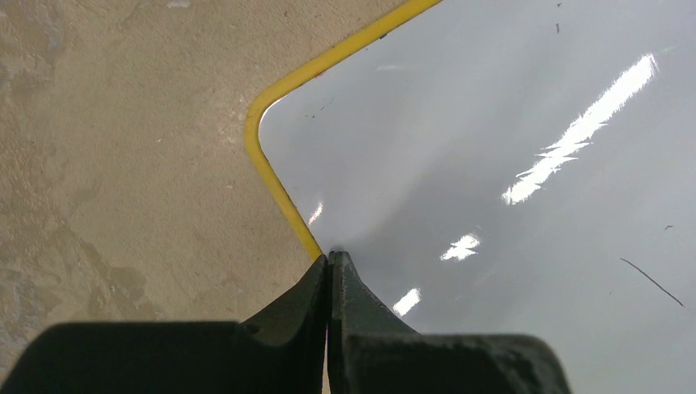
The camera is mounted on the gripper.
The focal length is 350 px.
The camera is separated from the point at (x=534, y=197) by 14 centimetres.
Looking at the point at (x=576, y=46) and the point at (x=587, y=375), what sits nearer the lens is the point at (x=576, y=46).
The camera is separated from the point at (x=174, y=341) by 3 centimetres.
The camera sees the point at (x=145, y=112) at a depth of 15 centimetres.
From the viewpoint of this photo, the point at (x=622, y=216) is 14 centimetres away.
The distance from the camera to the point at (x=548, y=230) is 14 centimetres.
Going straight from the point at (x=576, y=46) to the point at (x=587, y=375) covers 14 centimetres.
